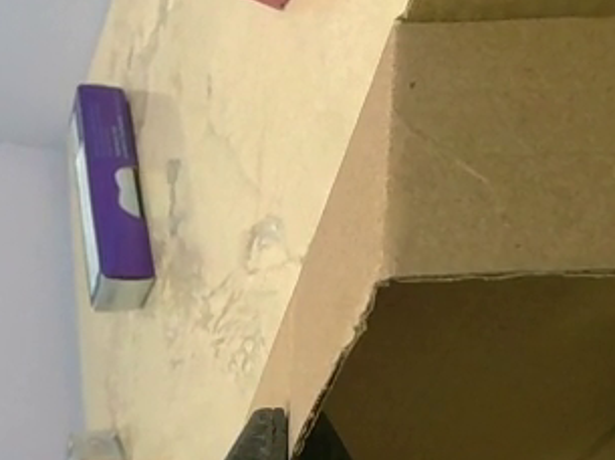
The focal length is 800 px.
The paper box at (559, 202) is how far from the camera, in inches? 3 inches
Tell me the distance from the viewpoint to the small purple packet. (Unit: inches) 25 inches
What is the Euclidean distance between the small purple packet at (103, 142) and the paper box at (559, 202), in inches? 23 inches
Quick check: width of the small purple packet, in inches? 2 inches
